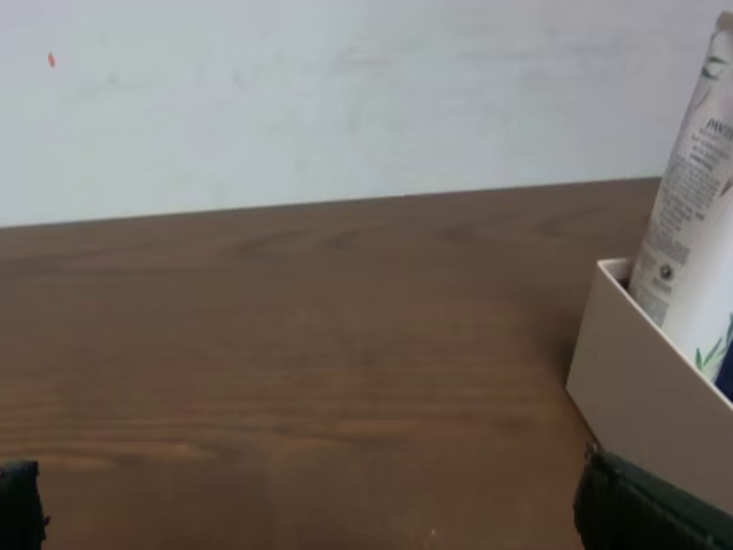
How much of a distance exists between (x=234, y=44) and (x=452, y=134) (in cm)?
23.8

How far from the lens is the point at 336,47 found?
53.8 centimetres

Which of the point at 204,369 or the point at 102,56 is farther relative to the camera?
the point at 102,56

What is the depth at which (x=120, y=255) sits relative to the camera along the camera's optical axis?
1.690 ft

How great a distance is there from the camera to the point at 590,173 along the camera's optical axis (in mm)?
654

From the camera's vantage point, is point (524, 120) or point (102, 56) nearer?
point (102, 56)

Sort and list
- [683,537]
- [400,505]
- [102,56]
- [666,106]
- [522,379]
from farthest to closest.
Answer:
[666,106] → [102,56] → [522,379] → [400,505] → [683,537]

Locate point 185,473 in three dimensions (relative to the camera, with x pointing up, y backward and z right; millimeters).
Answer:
(-110, -298, -100)

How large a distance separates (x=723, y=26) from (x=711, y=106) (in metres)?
0.034

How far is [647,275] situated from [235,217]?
411 millimetres

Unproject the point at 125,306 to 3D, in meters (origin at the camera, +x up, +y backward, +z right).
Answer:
(-0.026, -0.439, -0.198)

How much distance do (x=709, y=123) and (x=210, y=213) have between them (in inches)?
18.22

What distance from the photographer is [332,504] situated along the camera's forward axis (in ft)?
0.938

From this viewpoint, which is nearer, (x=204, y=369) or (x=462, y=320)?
(x=204, y=369)

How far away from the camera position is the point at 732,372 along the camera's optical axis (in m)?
0.305

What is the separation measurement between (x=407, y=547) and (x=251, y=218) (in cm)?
39.3

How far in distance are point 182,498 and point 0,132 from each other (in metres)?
0.443

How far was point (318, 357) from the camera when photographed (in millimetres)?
388

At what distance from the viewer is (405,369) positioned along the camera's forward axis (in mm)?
379

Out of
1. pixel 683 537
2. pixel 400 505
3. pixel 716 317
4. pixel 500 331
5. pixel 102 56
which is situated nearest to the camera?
pixel 683 537

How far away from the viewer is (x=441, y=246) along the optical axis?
53.1cm

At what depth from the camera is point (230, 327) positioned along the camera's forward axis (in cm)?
41.7

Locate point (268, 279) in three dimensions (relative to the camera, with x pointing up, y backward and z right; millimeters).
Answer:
(-4, -478, -85)
